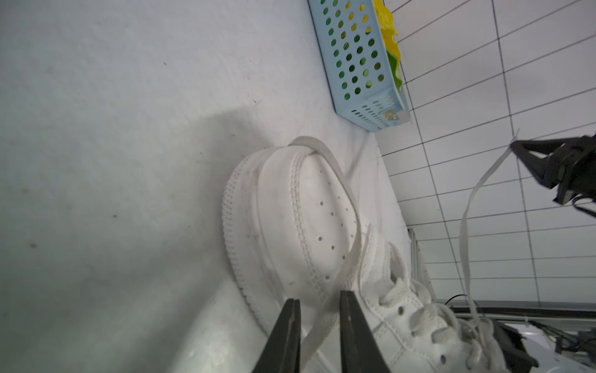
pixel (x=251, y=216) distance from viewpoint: 4 inches.
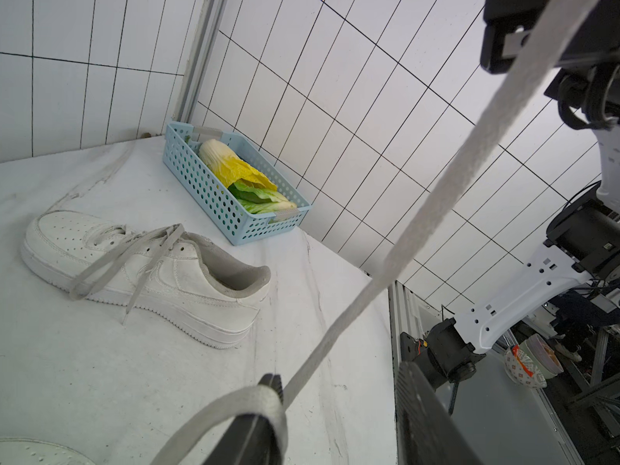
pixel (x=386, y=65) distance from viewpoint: 21 inches.
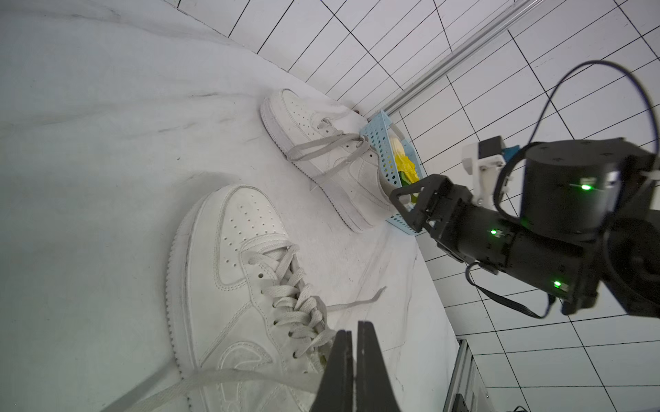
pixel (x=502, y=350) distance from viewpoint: 24 inches.
